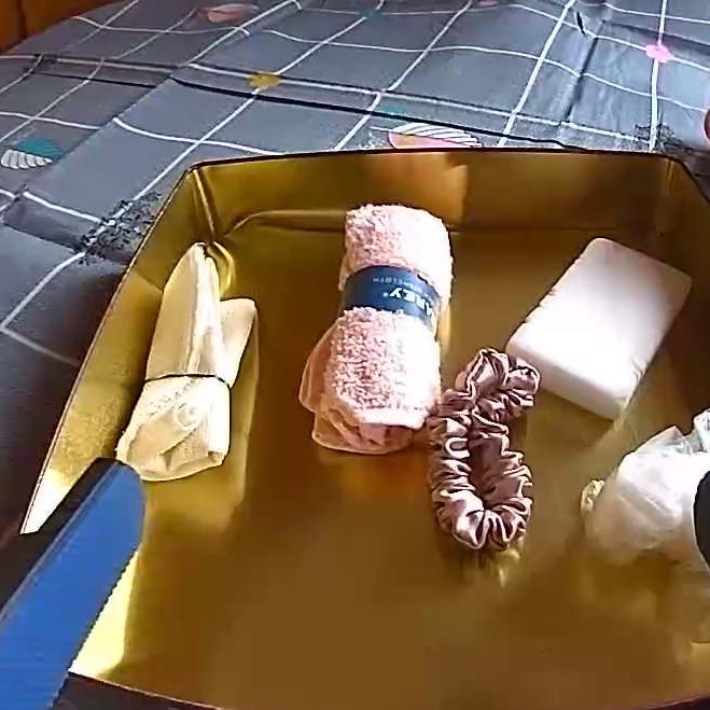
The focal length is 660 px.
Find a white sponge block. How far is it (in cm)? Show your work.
Pixel: (594, 336)
Edges: (547, 293), (654, 354)
Apparent span = √((654 − 547)² + (354 − 293)²) = 123 px
Real span ≈ 5.7 cm
Depth = focal length × real span / apparent span = 660 × 5.7 / 123 = 30.6 cm
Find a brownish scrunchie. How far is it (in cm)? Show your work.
Pixel: (479, 477)
Edges: (431, 446), (518, 451)
Apparent span = √((518 − 431)² + (451 − 446)²) = 87 px
Real span ≈ 3.4 cm
Depth = focal length × real span / apparent span = 660 × 3.4 / 87 = 25.8 cm
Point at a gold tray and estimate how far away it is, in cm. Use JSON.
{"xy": [294, 584], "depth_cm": 22.1}
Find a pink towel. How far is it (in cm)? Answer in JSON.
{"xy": [372, 375], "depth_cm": 25.2}
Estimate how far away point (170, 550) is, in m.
0.229
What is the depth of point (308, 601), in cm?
21.6
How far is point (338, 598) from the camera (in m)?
0.217
